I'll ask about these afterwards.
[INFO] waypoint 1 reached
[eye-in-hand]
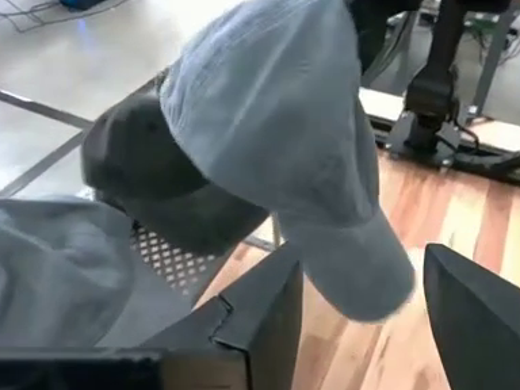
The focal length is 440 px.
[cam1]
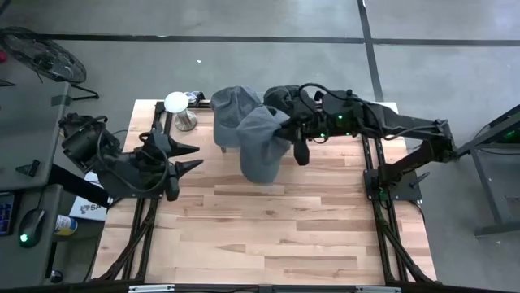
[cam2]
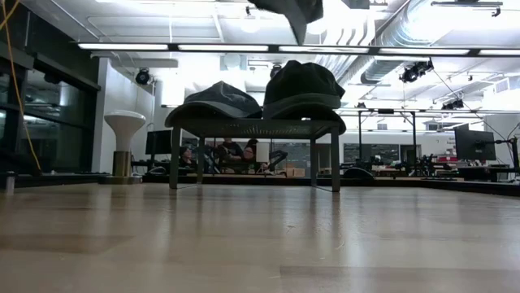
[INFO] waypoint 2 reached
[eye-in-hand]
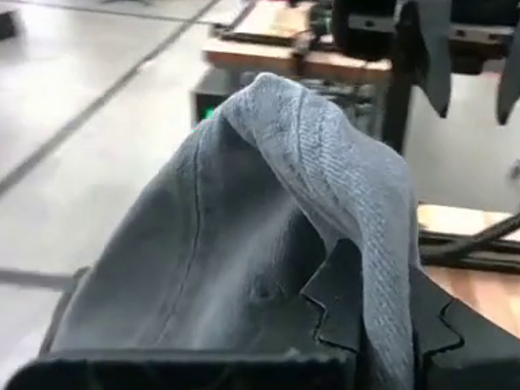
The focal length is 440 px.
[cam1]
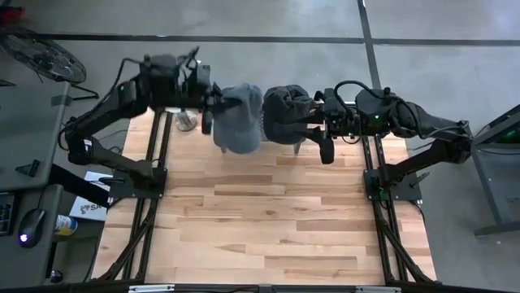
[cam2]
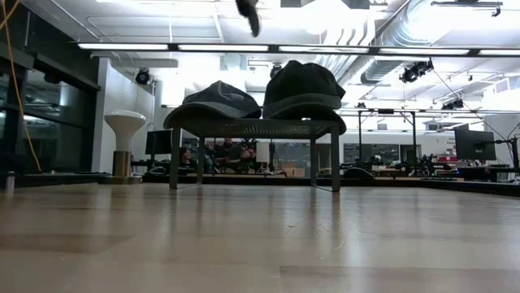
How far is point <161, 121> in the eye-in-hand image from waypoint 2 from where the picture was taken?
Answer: 118.5 in
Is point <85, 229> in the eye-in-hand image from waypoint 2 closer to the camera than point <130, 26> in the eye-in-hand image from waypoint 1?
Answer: yes
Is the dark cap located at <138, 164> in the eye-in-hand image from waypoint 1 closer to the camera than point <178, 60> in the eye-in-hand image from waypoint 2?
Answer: yes
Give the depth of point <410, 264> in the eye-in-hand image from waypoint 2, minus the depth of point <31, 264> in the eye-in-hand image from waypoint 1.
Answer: -12.6 in
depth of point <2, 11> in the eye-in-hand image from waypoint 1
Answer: 135.0 in
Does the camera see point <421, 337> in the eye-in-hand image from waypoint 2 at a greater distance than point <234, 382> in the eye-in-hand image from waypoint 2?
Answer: yes
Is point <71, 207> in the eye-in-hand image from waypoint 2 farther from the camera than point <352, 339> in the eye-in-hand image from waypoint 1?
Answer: yes
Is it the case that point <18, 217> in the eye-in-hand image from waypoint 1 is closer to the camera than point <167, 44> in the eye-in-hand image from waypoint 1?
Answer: yes
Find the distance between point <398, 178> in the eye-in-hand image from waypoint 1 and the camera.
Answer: 30.3 in
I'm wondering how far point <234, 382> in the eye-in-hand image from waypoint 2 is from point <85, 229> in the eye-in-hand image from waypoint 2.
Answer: 89.2 in
